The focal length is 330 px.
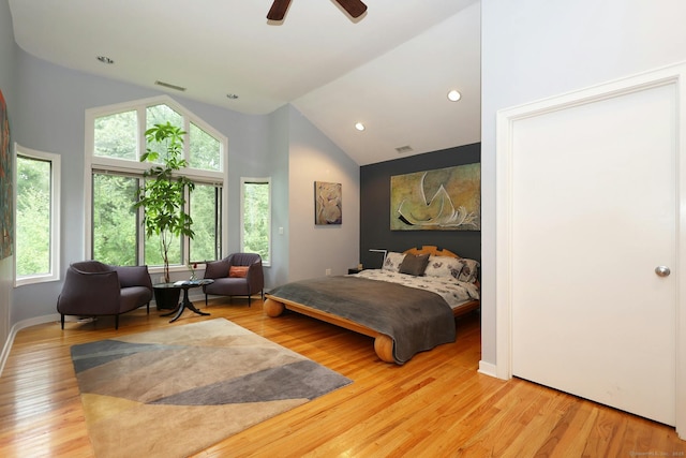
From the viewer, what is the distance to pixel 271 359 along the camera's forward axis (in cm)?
303

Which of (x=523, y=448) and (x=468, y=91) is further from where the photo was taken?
(x=468, y=91)

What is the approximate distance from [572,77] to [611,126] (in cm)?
43

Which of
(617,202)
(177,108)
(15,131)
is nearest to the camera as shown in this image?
(617,202)

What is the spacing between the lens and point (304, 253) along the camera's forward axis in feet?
19.0

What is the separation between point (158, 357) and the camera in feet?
10.1

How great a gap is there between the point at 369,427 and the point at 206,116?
5493mm

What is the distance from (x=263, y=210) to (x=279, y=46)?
3.05m

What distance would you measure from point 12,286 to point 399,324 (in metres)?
4.36

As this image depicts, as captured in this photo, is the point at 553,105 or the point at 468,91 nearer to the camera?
the point at 553,105

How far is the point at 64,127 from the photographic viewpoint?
440 cm

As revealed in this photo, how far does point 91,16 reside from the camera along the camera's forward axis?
3287 millimetres

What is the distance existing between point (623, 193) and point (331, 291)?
277cm

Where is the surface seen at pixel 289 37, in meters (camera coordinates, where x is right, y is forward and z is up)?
(-0.59, 3.60, 2.13)

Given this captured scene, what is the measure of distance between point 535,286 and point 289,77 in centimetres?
404

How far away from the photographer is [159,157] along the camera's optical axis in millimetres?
5172

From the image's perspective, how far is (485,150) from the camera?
9.09ft

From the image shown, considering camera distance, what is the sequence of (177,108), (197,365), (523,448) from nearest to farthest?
(523,448) < (197,365) < (177,108)

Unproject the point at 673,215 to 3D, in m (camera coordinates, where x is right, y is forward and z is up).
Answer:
(2.01, 1.98, 0.08)

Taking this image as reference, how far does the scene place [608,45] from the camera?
2.15 metres

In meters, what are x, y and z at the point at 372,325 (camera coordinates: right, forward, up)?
(0.28, 3.04, -0.90)

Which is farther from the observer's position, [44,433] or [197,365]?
[197,365]

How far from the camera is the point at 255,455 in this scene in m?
1.75
